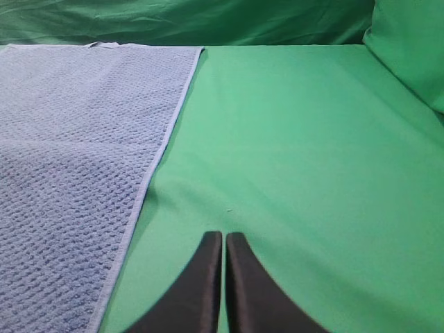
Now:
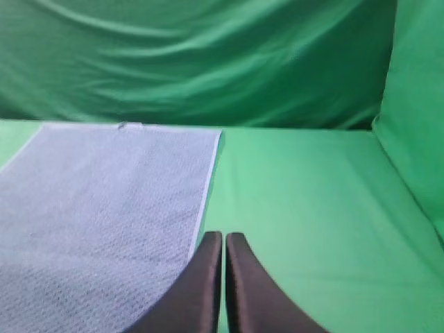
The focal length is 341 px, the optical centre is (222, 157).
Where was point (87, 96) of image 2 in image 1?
[56, 15]
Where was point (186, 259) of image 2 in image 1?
[161, 141]
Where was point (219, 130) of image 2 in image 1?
[201, 46]
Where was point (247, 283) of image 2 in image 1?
on the gripper
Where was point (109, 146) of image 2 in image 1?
[79, 60]
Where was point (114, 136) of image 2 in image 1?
[86, 52]
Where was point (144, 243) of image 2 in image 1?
[114, 130]
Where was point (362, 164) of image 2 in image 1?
[355, 68]
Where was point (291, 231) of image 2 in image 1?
[278, 119]
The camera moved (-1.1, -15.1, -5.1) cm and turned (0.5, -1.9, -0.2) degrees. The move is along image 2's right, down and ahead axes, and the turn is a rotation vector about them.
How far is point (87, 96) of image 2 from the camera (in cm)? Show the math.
In image 1: (56, 15)
Lens distortion: small
With the camera's turn undone = (56, 15) rotated by (-0.5, 1.9, 0.2) degrees = (71, 20)
Disparity in y = 20 - 96 = -76 px
Pixels from centre = 20 - 157 = -137 px
Depth = (focal length * move down - pixels from centre * move ahead) / disparity = (341 * (-15.1) - (-137) * (-5.1)) / (-76) = (-5149.1 - 698.7) / (-76) = -5847.8 / (-76) = 76.9 cm
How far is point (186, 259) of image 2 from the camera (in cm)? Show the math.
In image 1: (161, 141)
Lens distortion: small
With the camera's turn undone = (161, 141) rotated by (-0.5, 1.9, 0.2) degrees = (173, 144)
Disparity in y = 144 - 259 = -115 px
Pixels from centre = 144 - 157 = -13 px
Depth = (focal length * move down - pixels from centre * move ahead) / disparity = (341 * (-15.1) - (-13) * (-5.1)) / (-115) = (-5149.1 - 66.3) / (-115) = -5215.4 / (-115) = 45.4 cm
